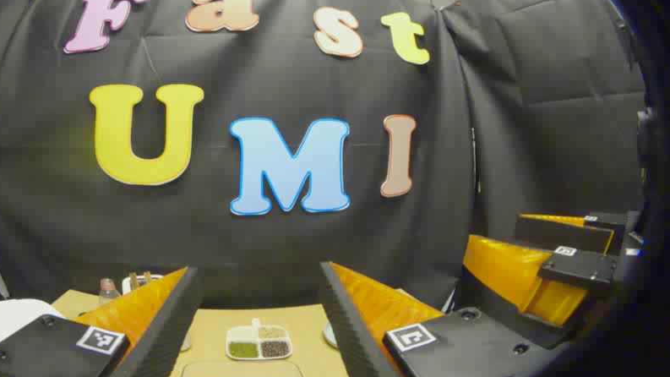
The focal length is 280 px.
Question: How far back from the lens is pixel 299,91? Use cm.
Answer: About 77.6 centimeters from the camera.

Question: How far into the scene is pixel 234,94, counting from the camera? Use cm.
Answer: Roughly 71.1 centimeters from the viewpoint.

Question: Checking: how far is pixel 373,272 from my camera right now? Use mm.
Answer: Approximately 948 millimeters.

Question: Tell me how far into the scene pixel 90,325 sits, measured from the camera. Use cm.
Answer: 5.7 centimeters.

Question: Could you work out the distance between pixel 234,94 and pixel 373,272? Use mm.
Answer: My estimate is 837 millimeters.

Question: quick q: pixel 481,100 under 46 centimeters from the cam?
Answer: No.

